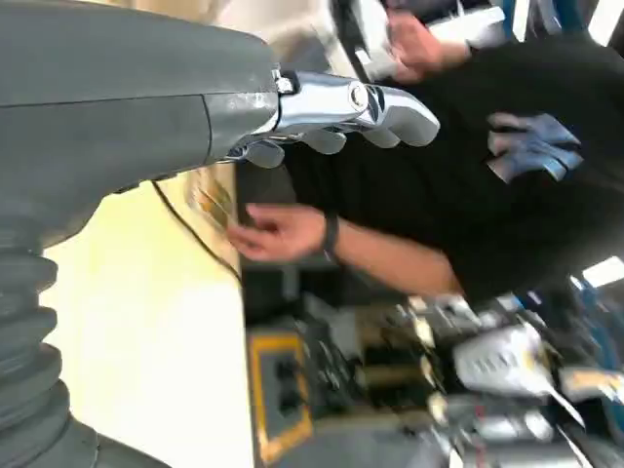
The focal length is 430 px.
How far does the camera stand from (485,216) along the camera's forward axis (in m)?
0.61

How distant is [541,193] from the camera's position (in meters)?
0.58

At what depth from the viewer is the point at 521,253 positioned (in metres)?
0.58

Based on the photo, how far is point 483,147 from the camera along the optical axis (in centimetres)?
62.6

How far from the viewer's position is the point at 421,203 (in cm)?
65.5

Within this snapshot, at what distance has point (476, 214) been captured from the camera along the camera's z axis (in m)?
0.62

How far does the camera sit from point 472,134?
2.080 ft
